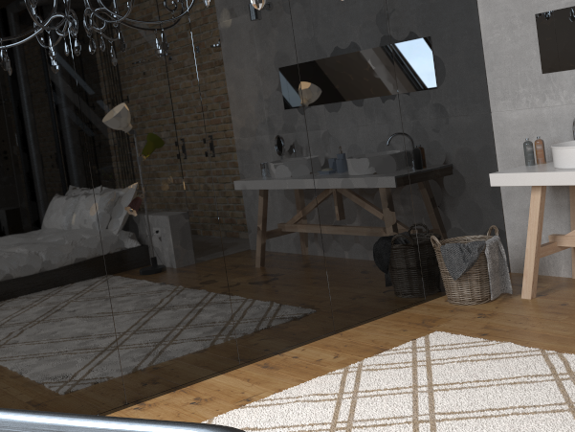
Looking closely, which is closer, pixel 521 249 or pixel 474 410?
pixel 474 410

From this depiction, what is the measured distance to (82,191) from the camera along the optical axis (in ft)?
13.1

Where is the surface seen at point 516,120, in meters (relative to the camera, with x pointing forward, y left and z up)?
(5.56, -1.51, 0.63)

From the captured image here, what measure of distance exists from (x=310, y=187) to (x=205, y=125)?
0.76 metres

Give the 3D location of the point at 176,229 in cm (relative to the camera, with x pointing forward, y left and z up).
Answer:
(430, 56, -7)

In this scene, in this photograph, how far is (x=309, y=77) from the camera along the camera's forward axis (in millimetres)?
4789

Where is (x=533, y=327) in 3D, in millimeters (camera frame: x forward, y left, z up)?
(4527, -1299, -584)

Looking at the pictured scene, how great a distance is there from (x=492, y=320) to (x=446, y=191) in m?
1.03

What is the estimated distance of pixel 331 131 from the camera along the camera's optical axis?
4.89 m

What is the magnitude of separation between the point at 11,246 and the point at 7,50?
2.89 feet

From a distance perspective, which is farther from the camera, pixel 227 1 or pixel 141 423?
pixel 227 1

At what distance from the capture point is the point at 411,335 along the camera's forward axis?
4.69m

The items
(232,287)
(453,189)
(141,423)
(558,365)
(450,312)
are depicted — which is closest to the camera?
(141,423)

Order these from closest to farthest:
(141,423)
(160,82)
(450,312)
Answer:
1. (141,423)
2. (160,82)
3. (450,312)

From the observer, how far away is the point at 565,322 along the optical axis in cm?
453

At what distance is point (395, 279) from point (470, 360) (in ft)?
3.84

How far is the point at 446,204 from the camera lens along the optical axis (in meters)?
5.47

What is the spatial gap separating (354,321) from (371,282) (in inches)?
10.2

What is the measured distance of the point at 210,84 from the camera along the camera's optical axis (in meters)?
4.40

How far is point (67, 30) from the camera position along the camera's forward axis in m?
3.93

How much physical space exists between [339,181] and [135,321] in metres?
1.47

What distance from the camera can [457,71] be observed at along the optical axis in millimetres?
5516

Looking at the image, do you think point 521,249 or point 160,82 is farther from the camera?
point 521,249
